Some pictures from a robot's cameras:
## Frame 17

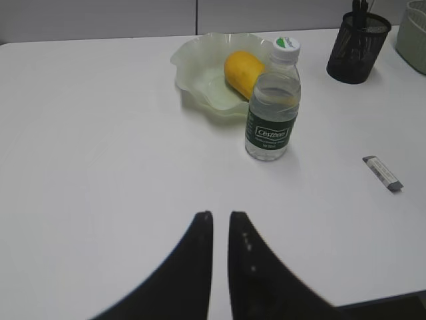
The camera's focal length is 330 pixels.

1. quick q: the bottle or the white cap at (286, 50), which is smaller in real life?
The white cap
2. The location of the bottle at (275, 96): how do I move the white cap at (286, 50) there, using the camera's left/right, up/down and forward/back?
0.4cm left, 4.3cm down and 3.6cm forward
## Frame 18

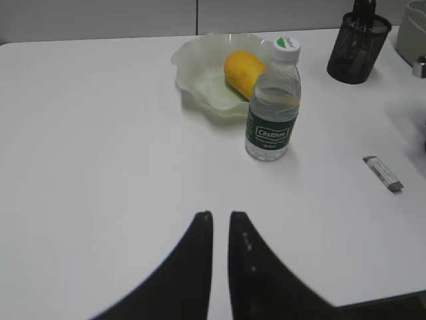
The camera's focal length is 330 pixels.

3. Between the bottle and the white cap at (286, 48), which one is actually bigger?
The bottle
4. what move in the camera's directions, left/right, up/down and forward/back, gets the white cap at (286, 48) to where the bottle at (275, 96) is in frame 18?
0.4cm left, 4.6cm down and 3.5cm forward
